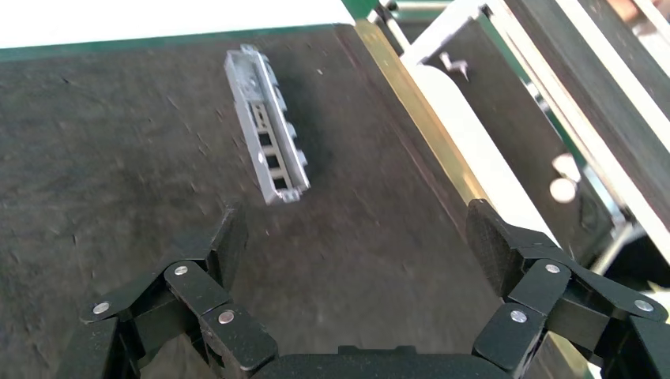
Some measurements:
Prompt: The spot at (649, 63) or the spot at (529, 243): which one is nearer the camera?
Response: The spot at (529, 243).

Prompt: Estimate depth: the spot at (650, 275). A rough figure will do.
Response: About 38 in.

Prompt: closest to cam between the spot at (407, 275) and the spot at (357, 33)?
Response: The spot at (407, 275).

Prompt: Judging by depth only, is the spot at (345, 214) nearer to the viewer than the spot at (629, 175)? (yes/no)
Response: Yes.

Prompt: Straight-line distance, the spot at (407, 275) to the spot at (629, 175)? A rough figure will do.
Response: About 29 in.

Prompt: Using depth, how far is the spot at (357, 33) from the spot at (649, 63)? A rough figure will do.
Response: About 48 in.

